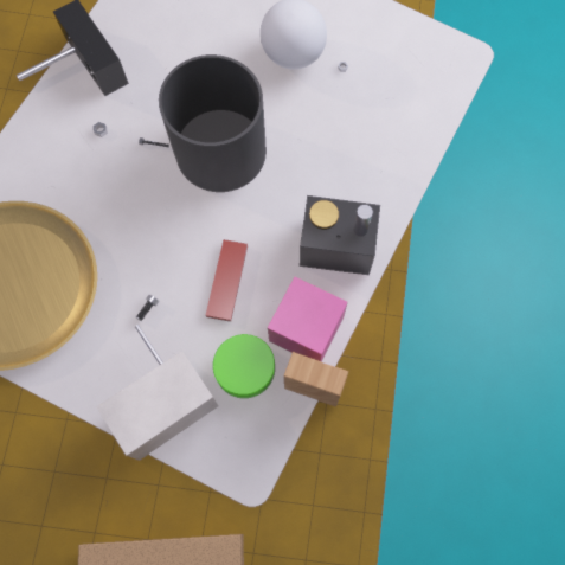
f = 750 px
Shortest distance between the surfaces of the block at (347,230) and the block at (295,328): 0.03m
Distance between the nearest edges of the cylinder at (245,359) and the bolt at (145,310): 0.08m
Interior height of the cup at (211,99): 0.09m
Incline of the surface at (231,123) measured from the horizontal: 0°
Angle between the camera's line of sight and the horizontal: 72°
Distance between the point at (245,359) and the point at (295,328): 0.06m
